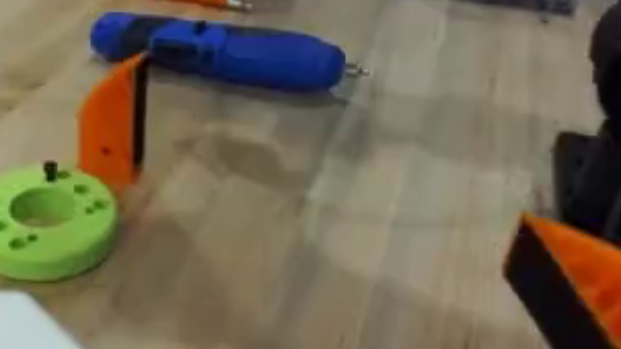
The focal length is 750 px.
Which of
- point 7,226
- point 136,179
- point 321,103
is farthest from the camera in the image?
point 321,103

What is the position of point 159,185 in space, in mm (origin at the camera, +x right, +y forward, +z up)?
(-99, 486, -7)

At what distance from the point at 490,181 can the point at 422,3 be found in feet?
1.07

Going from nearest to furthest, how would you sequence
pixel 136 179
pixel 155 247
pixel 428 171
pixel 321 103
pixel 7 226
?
1. pixel 7 226
2. pixel 155 247
3. pixel 136 179
4. pixel 428 171
5. pixel 321 103

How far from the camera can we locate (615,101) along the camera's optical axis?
0.43m

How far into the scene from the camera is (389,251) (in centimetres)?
47.2

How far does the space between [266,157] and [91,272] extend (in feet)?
0.56

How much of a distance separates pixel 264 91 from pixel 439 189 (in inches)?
6.52

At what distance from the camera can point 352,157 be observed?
55.4cm

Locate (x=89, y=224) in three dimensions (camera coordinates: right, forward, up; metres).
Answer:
(-0.124, 0.410, -0.028)

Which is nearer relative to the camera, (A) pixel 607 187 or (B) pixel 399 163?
(A) pixel 607 187

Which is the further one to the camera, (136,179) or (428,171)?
(428,171)

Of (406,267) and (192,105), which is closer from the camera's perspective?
(406,267)

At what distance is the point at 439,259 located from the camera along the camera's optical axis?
0.47 m

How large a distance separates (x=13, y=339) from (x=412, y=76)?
569mm

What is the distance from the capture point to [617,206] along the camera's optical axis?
0.46 m

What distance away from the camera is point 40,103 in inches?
21.37

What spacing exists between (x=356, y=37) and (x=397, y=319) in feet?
1.20

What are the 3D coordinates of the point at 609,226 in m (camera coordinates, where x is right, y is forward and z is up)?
(0.166, 0.463, -0.030)

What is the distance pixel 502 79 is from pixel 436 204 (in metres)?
0.22

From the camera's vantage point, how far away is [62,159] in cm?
49.1

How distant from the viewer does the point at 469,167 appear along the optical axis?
0.57 m

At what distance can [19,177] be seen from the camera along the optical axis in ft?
1.42
